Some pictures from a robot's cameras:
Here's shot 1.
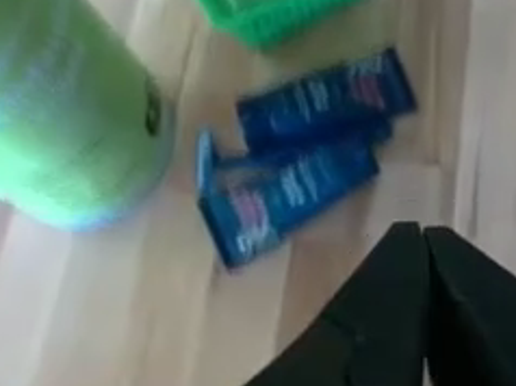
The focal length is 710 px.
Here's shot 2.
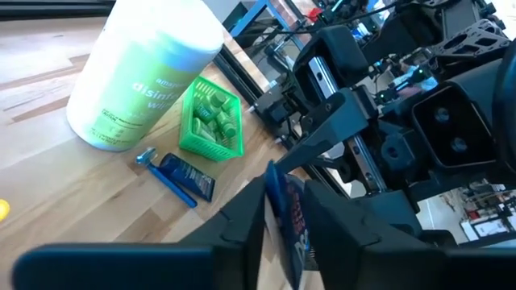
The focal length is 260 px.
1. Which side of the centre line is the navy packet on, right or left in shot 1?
Right.
